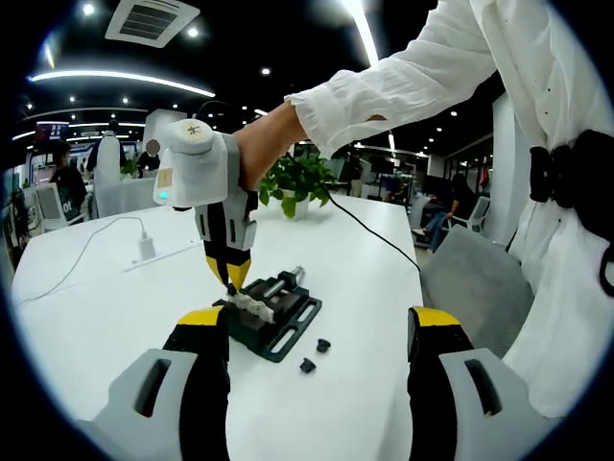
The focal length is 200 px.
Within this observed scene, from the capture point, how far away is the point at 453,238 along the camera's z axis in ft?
1.331

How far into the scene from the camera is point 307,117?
0.172 metres

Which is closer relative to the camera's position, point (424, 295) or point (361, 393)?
point (361, 393)

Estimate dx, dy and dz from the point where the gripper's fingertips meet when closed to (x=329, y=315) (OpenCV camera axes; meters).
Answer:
(0.024, 0.092, 0.194)

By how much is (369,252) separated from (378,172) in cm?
409.2

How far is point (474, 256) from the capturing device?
0.995 feet

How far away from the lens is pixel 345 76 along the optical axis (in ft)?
0.512

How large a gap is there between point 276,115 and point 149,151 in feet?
13.504

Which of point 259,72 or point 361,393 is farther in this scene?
point 259,72

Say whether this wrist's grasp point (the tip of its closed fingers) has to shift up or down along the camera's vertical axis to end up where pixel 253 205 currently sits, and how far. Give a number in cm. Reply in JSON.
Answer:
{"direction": "up", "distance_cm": 7.9}

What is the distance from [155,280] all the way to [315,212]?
2.986ft

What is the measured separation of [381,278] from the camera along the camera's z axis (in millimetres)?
455

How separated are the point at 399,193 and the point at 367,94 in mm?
4394

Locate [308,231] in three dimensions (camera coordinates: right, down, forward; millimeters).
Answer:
(-17, 29, 767)

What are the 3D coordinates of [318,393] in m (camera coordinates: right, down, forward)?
(0.005, 0.185, 0.164)

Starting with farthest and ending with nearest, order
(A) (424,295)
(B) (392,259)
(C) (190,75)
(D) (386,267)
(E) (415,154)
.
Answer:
(E) (415,154) → (C) (190,75) → (B) (392,259) → (D) (386,267) → (A) (424,295)

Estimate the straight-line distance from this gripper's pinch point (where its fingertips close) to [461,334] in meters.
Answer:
0.083

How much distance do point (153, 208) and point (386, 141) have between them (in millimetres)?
6025

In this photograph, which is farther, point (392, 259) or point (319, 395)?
point (392, 259)

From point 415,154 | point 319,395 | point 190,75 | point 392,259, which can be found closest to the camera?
point 319,395

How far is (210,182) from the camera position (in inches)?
5.76

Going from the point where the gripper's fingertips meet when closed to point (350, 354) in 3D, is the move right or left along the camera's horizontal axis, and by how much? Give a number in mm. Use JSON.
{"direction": "right", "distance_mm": 47}

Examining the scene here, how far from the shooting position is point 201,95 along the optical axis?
347.2 centimetres

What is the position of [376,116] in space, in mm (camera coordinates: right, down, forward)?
(61, -103, 168)

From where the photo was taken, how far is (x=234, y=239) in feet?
0.677

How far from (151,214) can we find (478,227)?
3032 mm

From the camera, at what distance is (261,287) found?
32.6cm
